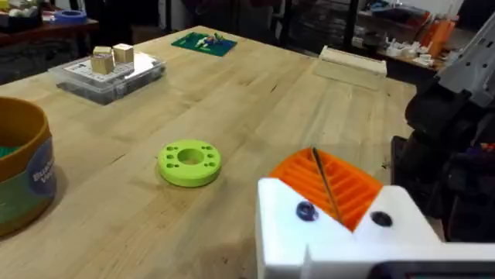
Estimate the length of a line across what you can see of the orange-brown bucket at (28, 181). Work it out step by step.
Physical size ≈ 13.5 cm
Edges: (28, 101), (28, 223)
Apparent size = 223 - 101 = 122 px
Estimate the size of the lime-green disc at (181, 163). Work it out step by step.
Physical size ≈ 8.6 cm
Edges: (158, 163), (220, 163)
Apparent size = 220 - 158 = 62 px
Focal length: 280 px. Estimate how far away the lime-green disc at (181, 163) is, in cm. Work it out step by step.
Distance = focal length × physical size / apparent size = 280 × 8.6 / 62 = 38.8 cm
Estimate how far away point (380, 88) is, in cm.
80.2
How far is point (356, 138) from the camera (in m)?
0.553
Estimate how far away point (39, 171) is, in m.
0.289
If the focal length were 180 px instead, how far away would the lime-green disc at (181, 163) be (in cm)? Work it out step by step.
Distance = focal length × physical size / apparent size = 180 × 8.6 / 62 = 25.0 cm
